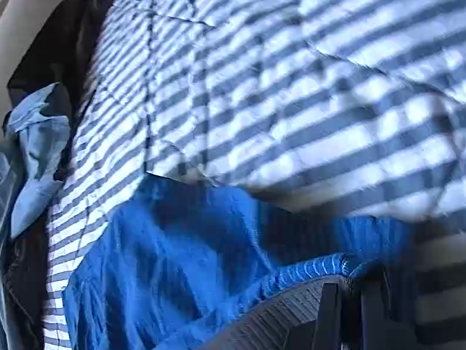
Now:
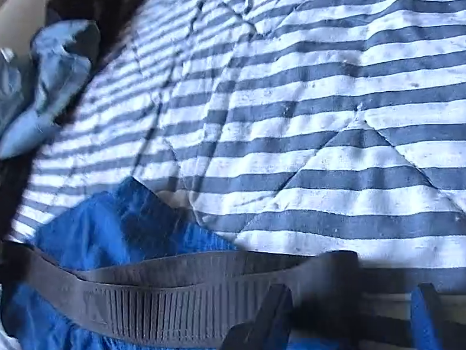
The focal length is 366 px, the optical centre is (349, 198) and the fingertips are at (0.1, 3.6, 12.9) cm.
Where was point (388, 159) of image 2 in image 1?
[345, 69]
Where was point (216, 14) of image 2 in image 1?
[168, 28]
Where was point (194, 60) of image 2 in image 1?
[163, 69]
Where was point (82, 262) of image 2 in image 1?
[122, 268]
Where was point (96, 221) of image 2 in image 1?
[125, 223]
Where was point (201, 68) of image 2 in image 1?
[173, 73]
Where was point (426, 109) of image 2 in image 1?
[361, 23]
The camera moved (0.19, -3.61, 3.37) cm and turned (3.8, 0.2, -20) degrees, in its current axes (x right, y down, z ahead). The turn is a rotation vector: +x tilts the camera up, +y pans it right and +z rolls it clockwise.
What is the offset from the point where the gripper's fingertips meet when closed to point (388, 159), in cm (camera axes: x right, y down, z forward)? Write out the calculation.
Same point in image 1: (345, 69)
Lens distortion: too large to triangulate
Depth ≈ 15.6 cm
Right of the camera = (x − centre x) × depth / focal length = (388 − 349) × 15.6 / 366 = 1.7 cm
Down from the camera = (y − centre y) × depth / focal length = (159 − 198) × 15.6 / 366 = -1.7 cm
Offset = (right, down, depth) − fingertips = (1.7, -1.7, 15.6) − (0.1, 3.6, 12.9) = (1.6, -5.3, 2.7) cm
Is that point where the fingertips would close? no
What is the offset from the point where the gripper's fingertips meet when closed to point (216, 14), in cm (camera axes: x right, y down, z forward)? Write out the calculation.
Same point in image 1: (168, 28)
Lens distortion: too large to triangulate
Depth ≈ 27.4 cm
Right of the camera ≈ -11.5 cm
Down from the camera ≈ -16.0 cm
Offset = (right, down, depth) − fingertips = (-11.5, -16.0, 27.4) − (0.1, 3.6, 12.9) = (-11.6, -19.6, 14.5) cm
Is that point where the fingertips would close? no
